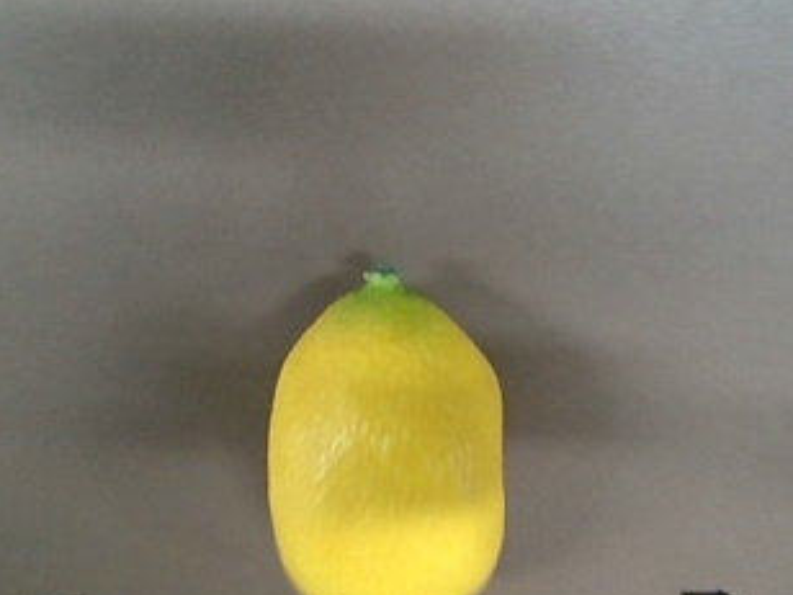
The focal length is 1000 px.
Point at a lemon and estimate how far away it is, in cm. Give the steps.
Position in the image: (387, 413)
Edges: (269, 450), (500, 450)
Apparent size = 500 - 269 = 231 px
True size: about 5.5 cm
Distance from the camera = focal length * true size / apparent size = 1000 * 5.5 / 231 = 23.8 cm
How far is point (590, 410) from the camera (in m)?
0.280
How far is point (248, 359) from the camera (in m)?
0.283
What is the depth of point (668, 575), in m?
0.290
